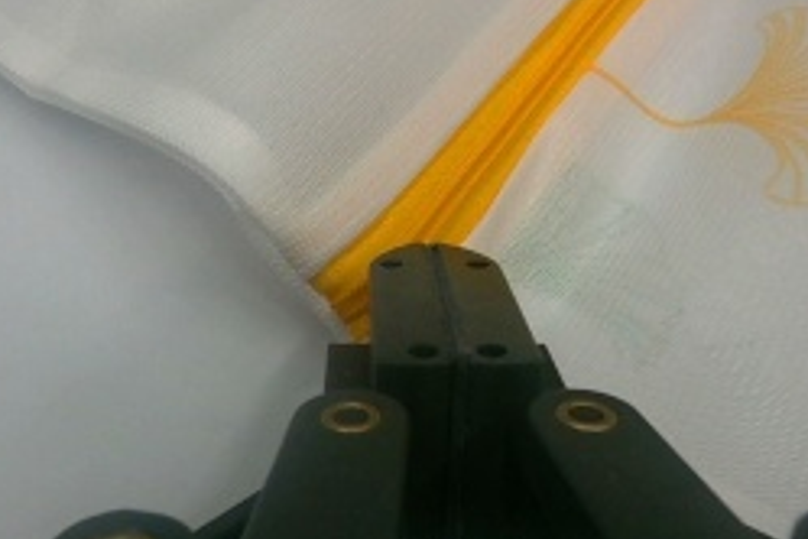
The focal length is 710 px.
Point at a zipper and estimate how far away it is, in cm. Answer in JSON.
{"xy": [507, 134], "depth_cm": 12.9}
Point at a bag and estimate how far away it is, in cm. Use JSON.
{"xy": [747, 264], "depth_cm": 12.5}
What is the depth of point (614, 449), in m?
0.063
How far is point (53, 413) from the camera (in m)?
0.106
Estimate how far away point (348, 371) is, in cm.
8.1
